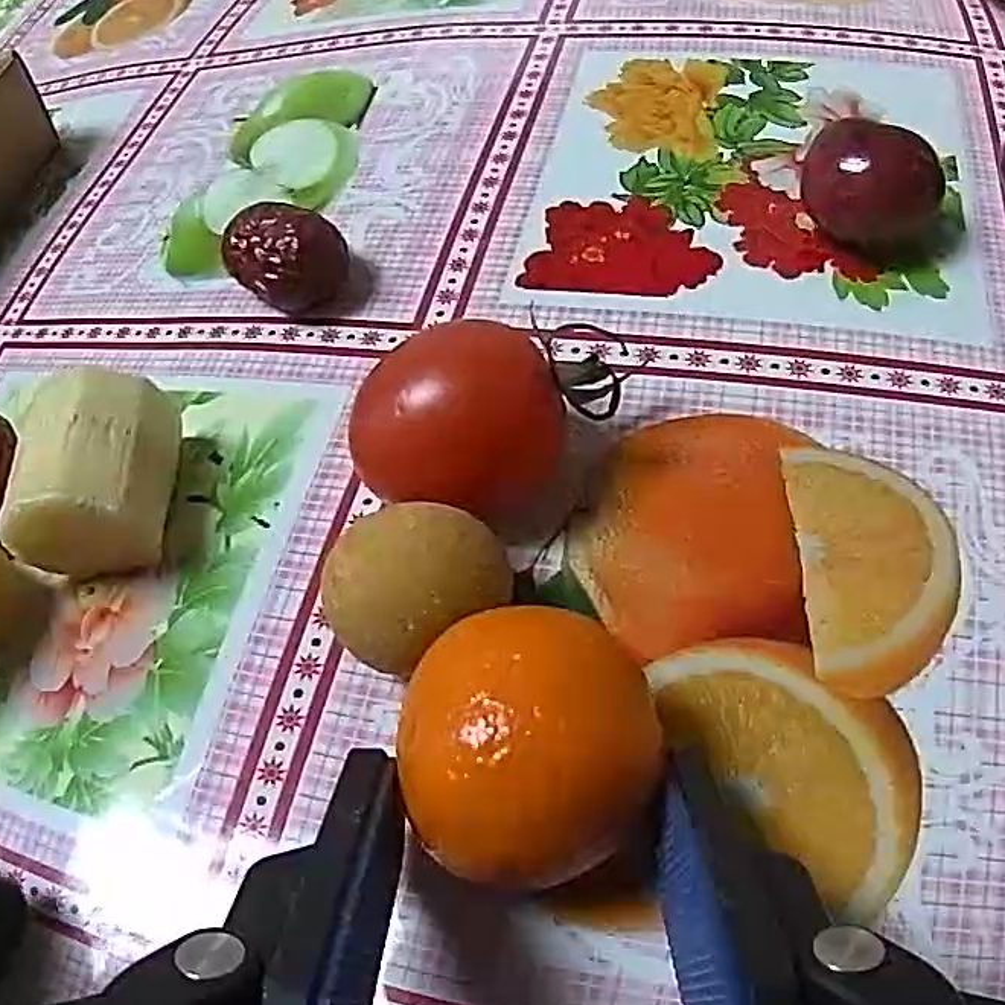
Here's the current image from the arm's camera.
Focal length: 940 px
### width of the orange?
Around 3.2 cm across.

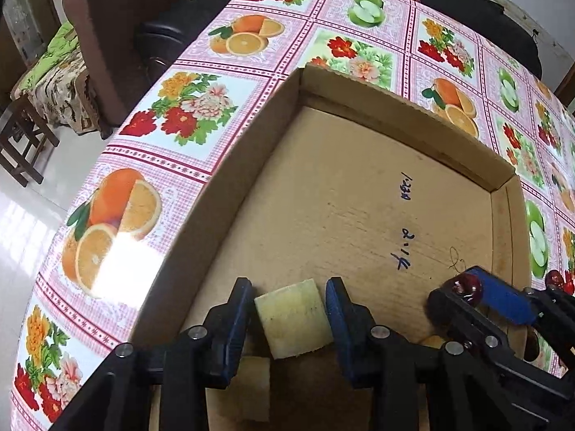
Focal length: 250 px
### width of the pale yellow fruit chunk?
Around 2.8 cm across.

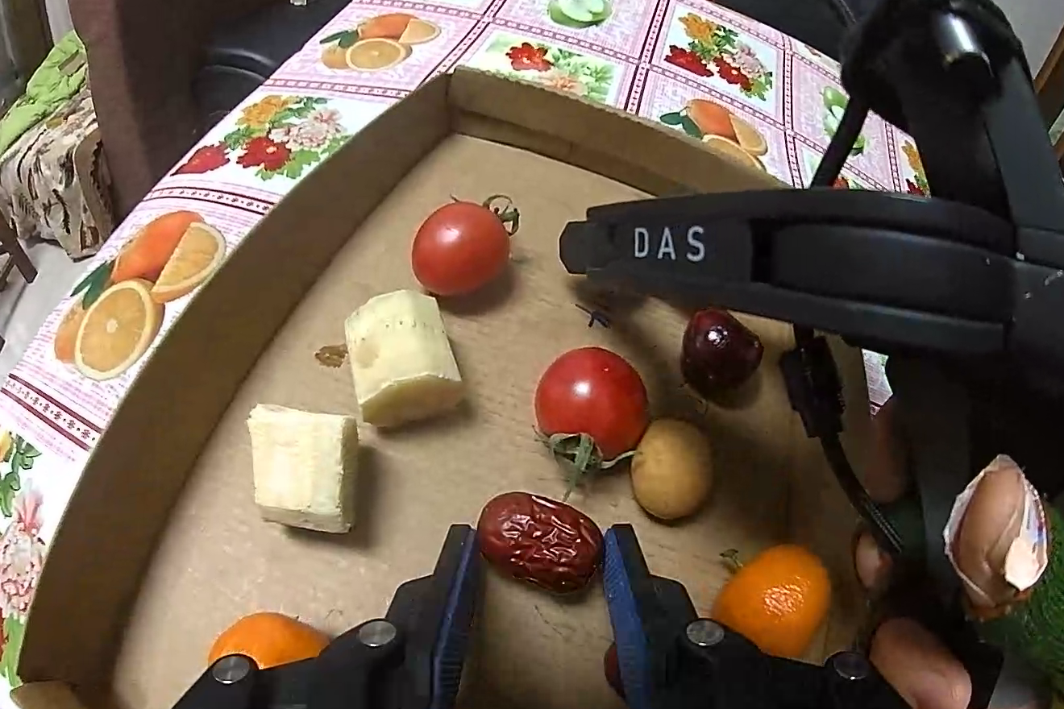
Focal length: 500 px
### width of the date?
Around 2.2 cm across.

